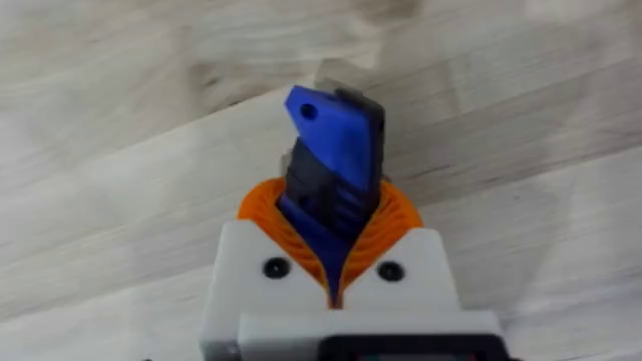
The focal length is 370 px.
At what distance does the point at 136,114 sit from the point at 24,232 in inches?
5.26

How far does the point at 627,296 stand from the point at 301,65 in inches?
9.43

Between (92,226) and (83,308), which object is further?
(83,308)

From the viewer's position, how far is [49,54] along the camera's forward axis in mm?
210

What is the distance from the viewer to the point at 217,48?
199 millimetres

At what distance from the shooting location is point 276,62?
0.198 m

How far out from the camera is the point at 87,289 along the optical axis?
0.272 m

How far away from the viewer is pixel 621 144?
0.638 ft

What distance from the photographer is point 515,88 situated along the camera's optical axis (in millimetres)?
190

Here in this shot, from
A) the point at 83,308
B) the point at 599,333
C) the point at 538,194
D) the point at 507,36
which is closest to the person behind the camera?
the point at 507,36

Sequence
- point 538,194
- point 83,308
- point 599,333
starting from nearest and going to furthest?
point 538,194
point 599,333
point 83,308

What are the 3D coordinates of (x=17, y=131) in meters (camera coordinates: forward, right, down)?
(0.230, -0.194, -0.027)

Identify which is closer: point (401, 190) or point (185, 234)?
point (401, 190)

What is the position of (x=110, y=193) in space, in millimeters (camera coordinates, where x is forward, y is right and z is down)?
(240, -140, 12)

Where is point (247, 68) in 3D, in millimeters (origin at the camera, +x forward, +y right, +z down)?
(201, -43, -58)

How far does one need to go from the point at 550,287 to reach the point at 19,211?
1.166 feet

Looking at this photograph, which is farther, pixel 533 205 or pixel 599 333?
pixel 599 333

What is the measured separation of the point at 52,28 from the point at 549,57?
266mm

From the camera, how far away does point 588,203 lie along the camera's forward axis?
20.7 cm

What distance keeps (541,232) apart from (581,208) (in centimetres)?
2.5

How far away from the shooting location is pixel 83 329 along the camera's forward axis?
28.7 centimetres

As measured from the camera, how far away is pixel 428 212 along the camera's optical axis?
0.725 ft

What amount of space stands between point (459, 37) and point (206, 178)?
6.49 inches
